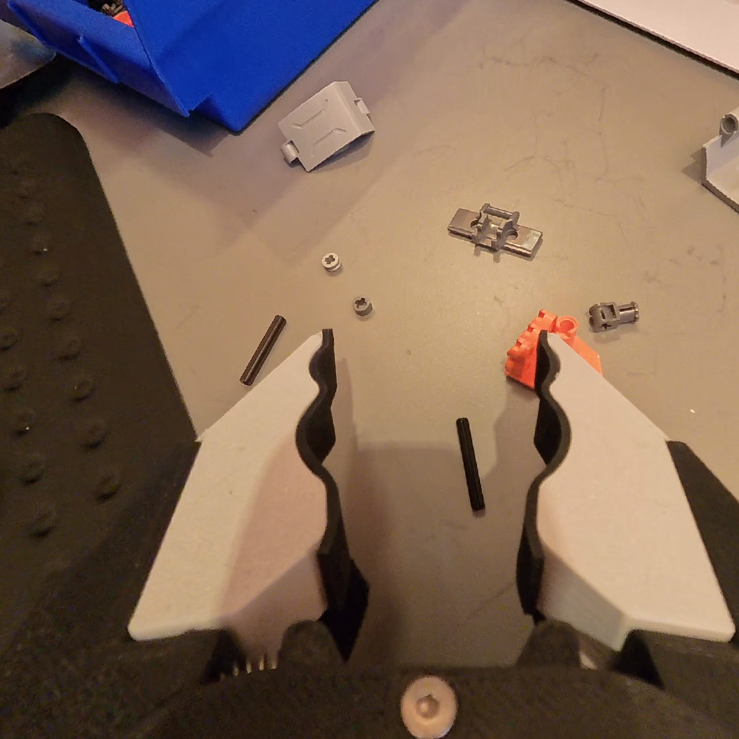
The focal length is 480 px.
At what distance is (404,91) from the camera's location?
24.5 centimetres

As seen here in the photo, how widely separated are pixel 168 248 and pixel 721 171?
9.65 inches

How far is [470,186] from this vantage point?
20.7cm

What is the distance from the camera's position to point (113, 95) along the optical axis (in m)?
0.32

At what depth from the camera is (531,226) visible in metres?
0.19

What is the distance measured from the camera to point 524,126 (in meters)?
0.21

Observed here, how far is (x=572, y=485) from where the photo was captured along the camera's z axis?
0.08 m

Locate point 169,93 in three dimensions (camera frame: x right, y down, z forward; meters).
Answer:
(-0.085, -0.123, 0.231)

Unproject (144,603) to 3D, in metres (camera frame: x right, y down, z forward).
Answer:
(-0.028, 0.031, 0.067)

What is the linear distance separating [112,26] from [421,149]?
0.15m

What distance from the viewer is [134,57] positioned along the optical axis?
228 millimetres

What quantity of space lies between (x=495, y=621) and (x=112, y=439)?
0.478 feet

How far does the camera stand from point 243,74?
249mm

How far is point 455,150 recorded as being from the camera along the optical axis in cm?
21.8

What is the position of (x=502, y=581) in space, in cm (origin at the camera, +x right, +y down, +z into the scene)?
(4.3, 6.5, 14.1)
